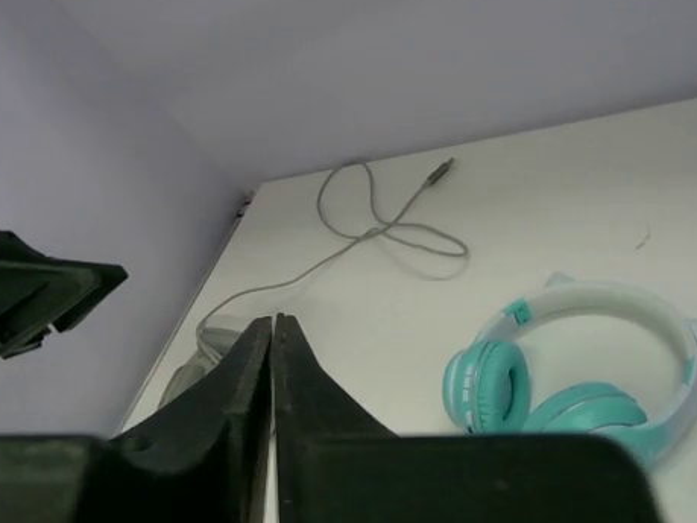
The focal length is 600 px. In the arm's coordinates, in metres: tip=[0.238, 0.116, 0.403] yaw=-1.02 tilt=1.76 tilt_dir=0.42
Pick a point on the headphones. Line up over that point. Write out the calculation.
Headphones: at (567, 397)
Where the gripper would land: below the picture
Error right in the picture ≈ 0.024 m
Error up in the picture ≈ 0.165 m
Picture right, in the arm's axes = (cos(yaw), sin(yaw)) = (cos(-1.02), sin(-1.02)) = (0.523, -0.852)
Picture up, in the arm's axes = (-sin(yaw), cos(yaw)) = (0.852, 0.523)
Move = error right × picture right + error up × picture up = 0.024 × (0.523, -0.852) + 0.165 × (0.852, 0.523) = (0.153, 0.066) m
Goal = tip + move = (0.238, 0.116) + (0.153, 0.066) = (0.391, 0.182) m
Distance to move = √(0.153² + 0.066²) = 0.167 m
Lined up already (within 0.02 m)? 0.167 ≥ 0.02, so no
